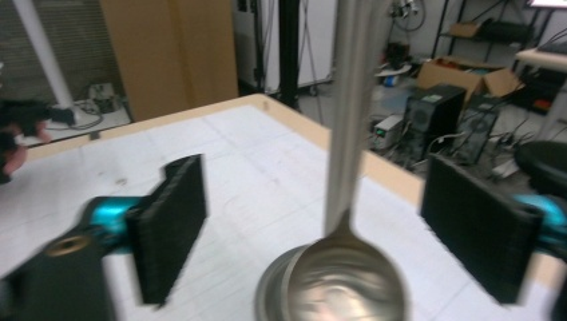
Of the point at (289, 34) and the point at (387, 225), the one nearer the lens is the point at (387, 225).
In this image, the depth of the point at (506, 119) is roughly 2.231 m.
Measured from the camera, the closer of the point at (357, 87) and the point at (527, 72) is the point at (357, 87).
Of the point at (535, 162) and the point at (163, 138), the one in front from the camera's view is the point at (163, 138).
